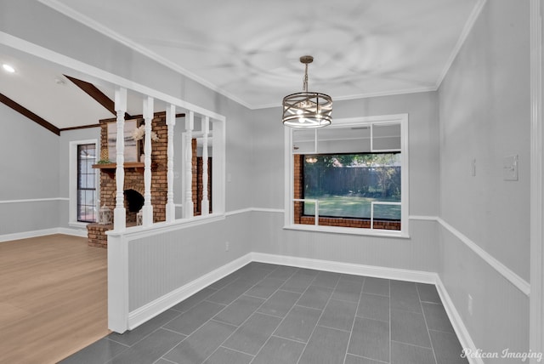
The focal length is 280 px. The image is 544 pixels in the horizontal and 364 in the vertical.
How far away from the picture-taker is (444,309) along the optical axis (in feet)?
9.62

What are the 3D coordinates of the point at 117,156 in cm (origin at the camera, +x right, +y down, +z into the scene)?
(-142, -24, 260)

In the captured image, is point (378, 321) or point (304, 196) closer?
point (378, 321)

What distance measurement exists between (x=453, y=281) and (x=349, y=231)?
154 cm

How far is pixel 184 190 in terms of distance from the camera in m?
5.12

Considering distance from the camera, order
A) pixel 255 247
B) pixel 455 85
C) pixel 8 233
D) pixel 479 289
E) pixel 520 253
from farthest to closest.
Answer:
pixel 8 233, pixel 255 247, pixel 455 85, pixel 479 289, pixel 520 253

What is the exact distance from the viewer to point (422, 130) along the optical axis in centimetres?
375

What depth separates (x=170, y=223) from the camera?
3020 mm

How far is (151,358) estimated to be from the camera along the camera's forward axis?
211 cm

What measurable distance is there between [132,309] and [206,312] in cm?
70

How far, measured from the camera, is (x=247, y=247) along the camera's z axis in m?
4.59

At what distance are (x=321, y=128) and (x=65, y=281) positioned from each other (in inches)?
165

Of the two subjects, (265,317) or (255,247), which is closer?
(265,317)

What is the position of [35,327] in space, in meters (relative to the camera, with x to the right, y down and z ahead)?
(-2.14, 1.31, 2.54)

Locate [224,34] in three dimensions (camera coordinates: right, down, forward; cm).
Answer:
(-40, -126, 241)

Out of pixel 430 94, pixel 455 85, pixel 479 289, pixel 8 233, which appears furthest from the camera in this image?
pixel 8 233

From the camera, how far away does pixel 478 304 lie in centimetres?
196

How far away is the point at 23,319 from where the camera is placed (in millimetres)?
2680

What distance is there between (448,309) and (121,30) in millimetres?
3962

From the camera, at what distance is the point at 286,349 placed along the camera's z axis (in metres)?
2.24

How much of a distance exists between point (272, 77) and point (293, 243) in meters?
2.49

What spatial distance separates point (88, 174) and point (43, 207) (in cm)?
123

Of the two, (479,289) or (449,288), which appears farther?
(449,288)
